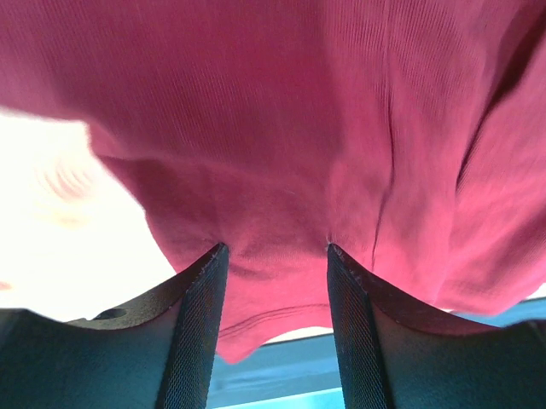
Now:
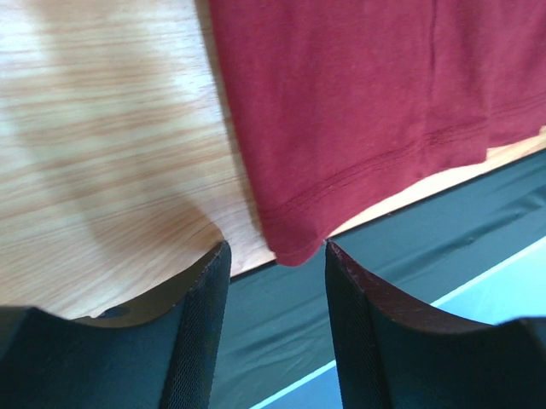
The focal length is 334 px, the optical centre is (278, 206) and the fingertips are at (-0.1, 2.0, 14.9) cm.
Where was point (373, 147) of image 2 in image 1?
[309, 300]
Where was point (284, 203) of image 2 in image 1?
[227, 327]
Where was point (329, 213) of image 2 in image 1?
[270, 329]
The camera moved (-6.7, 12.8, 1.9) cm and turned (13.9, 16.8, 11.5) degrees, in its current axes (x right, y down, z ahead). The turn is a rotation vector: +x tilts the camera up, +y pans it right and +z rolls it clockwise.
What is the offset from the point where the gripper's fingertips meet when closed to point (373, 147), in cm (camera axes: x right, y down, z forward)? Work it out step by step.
In image 1: (309, 300)
Lens distortion: small
Corrected for the turn = (309, 300) rotated by (-13.9, -16.8, -11.5) degrees = (238, 398)
Parallax in y = 398 - 147 = 251 px
Pixels from centre = 398 - 206 = 192 px
Depth = (focal length * move down - pixels from centre * move ahead) / parallax = (334 * 12.8 - 192 * 1.9) / 251 = (4275.2 - 364.8) / 251 = 3910.4 / 251 = 15.6 cm
Right of the camera = (x - centre x) * depth / focal length = (373 - 278) * 15.6 / 334 = 4.4 cm
Down from the camera = (y - centre y) * depth / focal length = (147 - 206) * 15.6 / 334 = -2.8 cm
Offset = (right, down, depth) - fingertips = (4.4, -2.8, 15.6) - (-0.1, 2.0, 14.9) = (4.5, -4.8, 0.7) cm
Would the fingertips close on that exact spot? no
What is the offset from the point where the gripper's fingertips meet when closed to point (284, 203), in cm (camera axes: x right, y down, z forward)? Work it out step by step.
In image 1: (227, 327)
Lens distortion: small
Corrected for the turn = (227, 327) rotated by (-13.9, -16.8, -11.5) degrees = (145, 468)
Parallax in y = 468 - 203 = 265 px
Pixels from centre = 468 - 206 = 262 px
Depth = (focal length * move down - pixels from centre * move ahead) / parallax = (334 * 12.8 - 262 * 1.9) / 265 = (4275.2 - 497.8) / 265 = 3777.4 / 265 = 14.3 cm
Right of the camera = (x - centre x) * depth / focal length = (284 - 278) * 14.3 / 334 = 0.3 cm
Down from the camera = (y - centre y) * depth / focal length = (203 - 206) * 14.3 / 334 = -0.1 cm
Offset = (right, down, depth) - fingertips = (0.3, -0.1, 14.3) - (-0.1, 2.0, 14.9) = (0.4, -2.1, -0.6) cm
Would the fingertips close on that exact spot? no
